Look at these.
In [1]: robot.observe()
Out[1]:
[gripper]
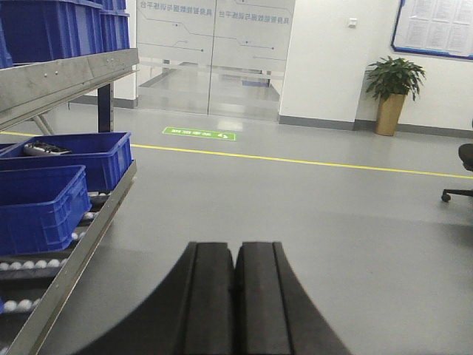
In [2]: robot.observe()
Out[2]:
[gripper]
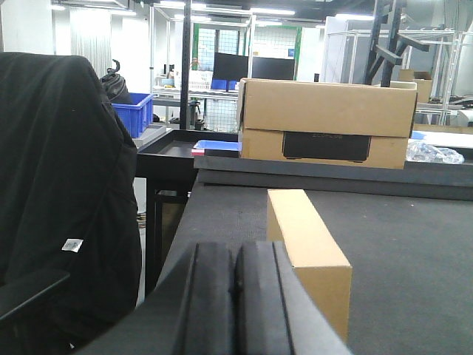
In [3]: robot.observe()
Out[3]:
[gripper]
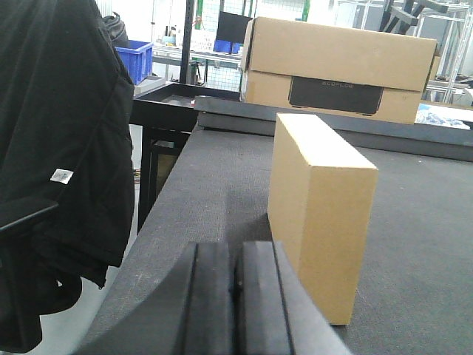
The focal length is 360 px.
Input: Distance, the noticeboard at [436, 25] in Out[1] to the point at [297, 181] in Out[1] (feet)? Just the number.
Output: 10.3
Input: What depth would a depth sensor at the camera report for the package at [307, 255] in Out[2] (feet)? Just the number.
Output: 1.2
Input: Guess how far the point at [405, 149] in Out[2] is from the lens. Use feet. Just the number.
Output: 3.4
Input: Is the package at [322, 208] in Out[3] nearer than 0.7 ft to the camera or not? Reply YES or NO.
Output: NO
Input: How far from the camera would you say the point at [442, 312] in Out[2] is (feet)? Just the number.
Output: 1.7
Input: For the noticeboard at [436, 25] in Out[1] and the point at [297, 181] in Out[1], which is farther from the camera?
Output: noticeboard at [436, 25] in Out[1]
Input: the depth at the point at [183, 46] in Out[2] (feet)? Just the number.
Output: 6.6
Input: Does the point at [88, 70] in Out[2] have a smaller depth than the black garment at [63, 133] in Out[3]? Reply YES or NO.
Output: NO
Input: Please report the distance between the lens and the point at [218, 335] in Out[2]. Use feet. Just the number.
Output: 0.2
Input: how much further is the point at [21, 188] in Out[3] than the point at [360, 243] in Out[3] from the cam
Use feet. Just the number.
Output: 1.6
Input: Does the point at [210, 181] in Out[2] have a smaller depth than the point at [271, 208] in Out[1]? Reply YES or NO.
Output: YES
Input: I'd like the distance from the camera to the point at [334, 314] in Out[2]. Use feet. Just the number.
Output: 1.1
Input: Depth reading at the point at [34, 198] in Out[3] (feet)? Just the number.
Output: 2.4
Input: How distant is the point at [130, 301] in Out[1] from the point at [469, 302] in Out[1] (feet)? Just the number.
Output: 4.7
